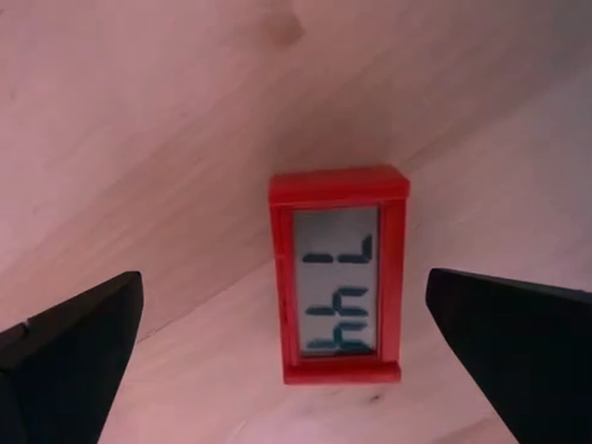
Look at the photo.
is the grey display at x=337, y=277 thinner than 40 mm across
yes

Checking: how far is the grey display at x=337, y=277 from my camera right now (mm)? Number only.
111

